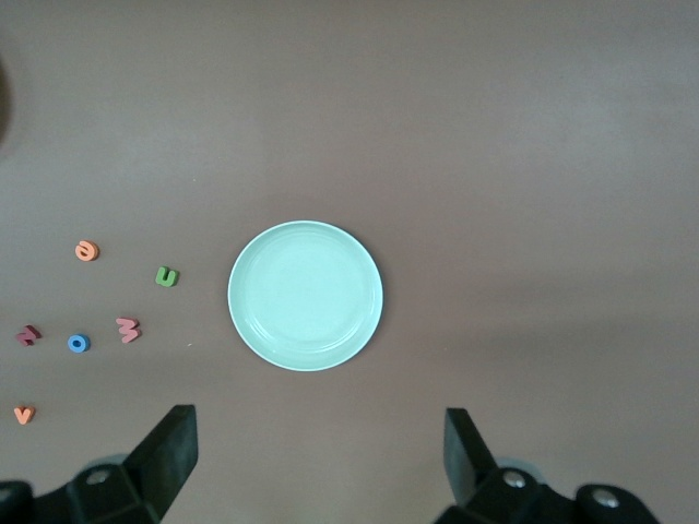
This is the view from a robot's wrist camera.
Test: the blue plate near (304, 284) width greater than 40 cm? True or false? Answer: false
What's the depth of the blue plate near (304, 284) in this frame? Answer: 561 mm
